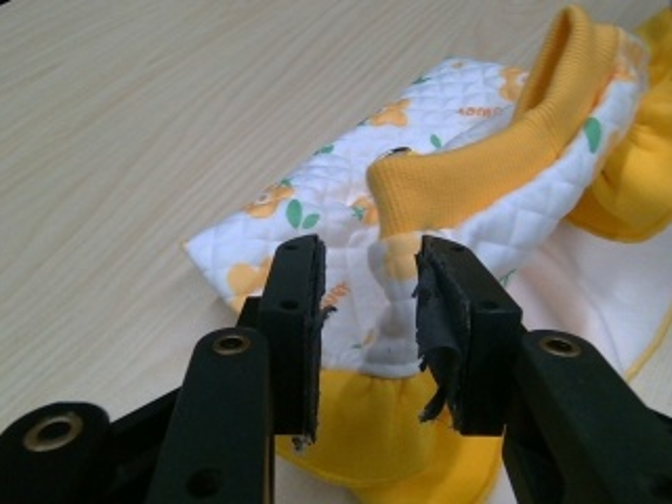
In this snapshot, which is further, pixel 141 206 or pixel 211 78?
pixel 211 78

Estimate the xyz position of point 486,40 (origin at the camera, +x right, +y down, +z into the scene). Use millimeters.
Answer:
(104, -147, 317)

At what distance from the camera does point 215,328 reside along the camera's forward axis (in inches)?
7.99

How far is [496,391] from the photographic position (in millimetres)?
77

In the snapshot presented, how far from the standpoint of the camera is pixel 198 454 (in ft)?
0.167

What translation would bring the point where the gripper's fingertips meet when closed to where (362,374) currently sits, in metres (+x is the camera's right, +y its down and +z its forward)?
(0.000, 0.032, 0.034)

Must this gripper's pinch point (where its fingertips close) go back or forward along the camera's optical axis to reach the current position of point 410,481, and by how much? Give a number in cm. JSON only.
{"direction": "forward", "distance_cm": 4.5}

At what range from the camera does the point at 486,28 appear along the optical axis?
32.5cm

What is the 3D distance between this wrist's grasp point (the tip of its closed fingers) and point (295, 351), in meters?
0.042

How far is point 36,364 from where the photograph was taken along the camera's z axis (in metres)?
0.196

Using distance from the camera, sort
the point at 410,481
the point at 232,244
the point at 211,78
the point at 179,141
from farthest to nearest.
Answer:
the point at 211,78, the point at 179,141, the point at 232,244, the point at 410,481

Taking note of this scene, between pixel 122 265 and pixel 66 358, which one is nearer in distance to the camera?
pixel 66 358

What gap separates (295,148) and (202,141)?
0.056 metres

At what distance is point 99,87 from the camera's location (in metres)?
0.302

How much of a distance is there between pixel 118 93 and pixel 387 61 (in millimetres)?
179

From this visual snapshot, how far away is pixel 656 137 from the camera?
0.555ft

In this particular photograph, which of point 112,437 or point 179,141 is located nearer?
point 112,437

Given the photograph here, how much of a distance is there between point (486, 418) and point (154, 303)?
0.565 ft

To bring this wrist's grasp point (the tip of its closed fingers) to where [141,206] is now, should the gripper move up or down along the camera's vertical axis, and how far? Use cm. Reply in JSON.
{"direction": "up", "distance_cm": 3.2}

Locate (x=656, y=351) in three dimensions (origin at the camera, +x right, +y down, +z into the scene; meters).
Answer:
(0.134, 0.042, 0.191)

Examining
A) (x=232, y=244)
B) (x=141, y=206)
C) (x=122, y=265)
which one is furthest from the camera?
(x=141, y=206)

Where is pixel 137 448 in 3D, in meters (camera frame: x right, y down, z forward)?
(-0.028, 0.028, 0.064)

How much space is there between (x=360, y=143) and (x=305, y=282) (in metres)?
0.145

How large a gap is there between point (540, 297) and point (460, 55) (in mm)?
184

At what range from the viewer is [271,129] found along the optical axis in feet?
0.896

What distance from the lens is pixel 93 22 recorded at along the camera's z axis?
348mm
